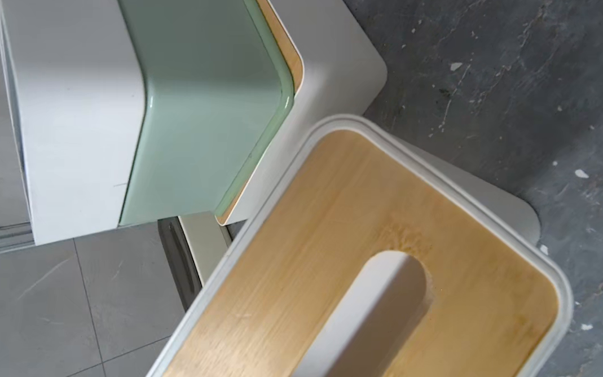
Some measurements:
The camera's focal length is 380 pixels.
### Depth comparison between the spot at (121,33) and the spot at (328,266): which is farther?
spot at (121,33)

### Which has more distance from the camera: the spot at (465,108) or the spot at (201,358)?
spot at (465,108)

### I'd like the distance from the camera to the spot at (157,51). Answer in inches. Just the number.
9

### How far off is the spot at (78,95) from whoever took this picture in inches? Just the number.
8

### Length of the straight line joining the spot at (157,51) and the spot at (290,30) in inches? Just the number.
4

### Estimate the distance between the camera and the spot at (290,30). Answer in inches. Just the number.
11

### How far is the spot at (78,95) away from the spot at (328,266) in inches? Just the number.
6

